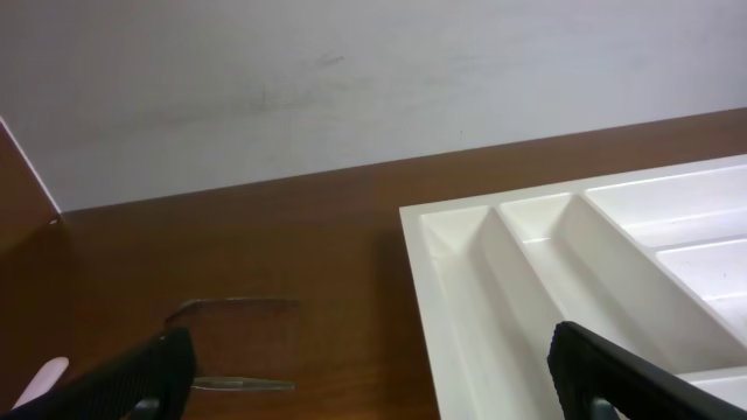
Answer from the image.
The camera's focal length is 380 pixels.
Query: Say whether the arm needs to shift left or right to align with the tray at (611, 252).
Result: right
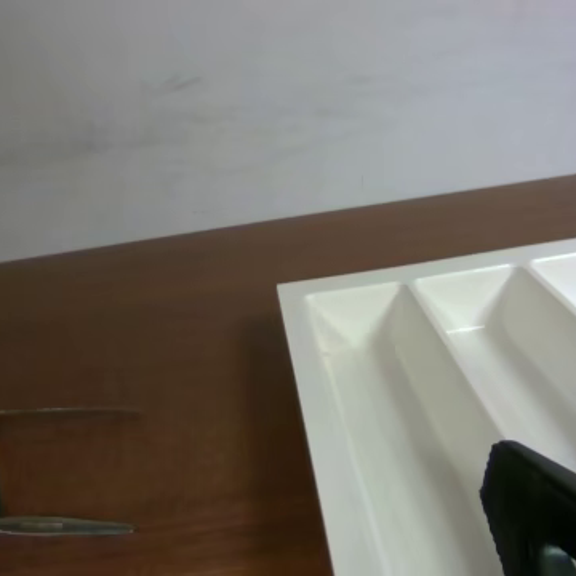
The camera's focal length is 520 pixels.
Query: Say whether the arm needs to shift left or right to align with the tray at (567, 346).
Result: right
